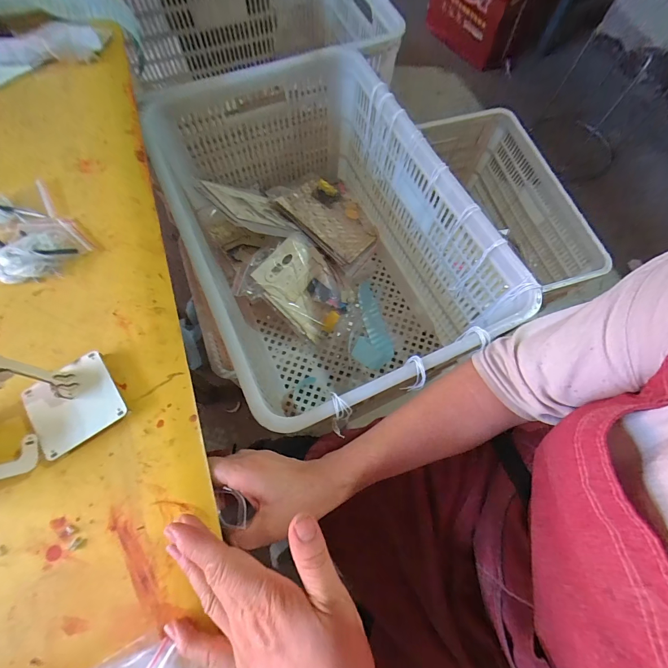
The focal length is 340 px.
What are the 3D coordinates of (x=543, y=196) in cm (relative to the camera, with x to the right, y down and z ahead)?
(69.2, -45.3, 111.9)

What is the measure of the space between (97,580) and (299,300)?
0.556m

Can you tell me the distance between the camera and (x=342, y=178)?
0.901 meters

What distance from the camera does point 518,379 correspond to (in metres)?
0.324

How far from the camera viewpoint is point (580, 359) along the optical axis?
0.272 m

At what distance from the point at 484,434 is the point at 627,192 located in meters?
1.629

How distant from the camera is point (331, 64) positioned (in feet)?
2.115

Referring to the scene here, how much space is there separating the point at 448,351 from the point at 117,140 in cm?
51.0

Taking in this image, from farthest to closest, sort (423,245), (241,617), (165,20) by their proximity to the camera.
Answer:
(165,20) > (423,245) > (241,617)

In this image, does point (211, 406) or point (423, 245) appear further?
point (211, 406)

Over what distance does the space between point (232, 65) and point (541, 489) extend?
47.79 inches

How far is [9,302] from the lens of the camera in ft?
1.159

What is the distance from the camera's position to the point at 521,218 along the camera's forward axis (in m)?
1.049

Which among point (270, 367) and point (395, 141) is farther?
point (270, 367)

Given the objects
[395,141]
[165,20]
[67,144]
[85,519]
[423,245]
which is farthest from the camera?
[165,20]

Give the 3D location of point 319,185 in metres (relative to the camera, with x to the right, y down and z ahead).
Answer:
(-0.037, -0.364, 0.830)

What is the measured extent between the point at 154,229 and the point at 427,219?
447 millimetres

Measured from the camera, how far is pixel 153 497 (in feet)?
0.965

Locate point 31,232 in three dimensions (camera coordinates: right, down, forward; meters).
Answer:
(-0.335, -0.112, 0.376)

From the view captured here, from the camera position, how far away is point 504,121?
0.982 meters

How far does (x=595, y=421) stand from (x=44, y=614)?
0.431 meters

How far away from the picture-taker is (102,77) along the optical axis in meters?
0.481

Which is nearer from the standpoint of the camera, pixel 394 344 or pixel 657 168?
pixel 394 344
